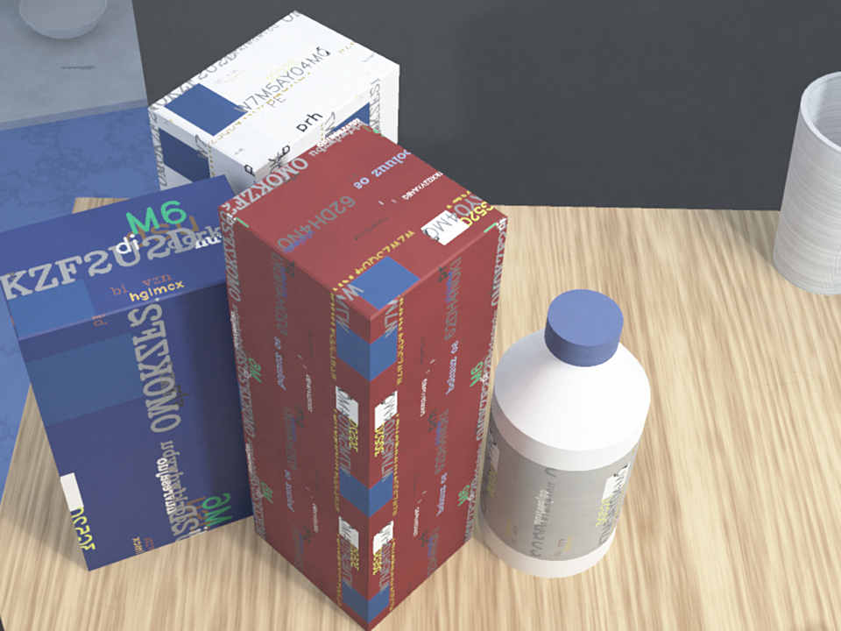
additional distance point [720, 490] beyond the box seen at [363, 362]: 19.6 centimetres.
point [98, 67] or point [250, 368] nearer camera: Point [250, 368].
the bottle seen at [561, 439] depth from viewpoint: 51.9 centimetres.
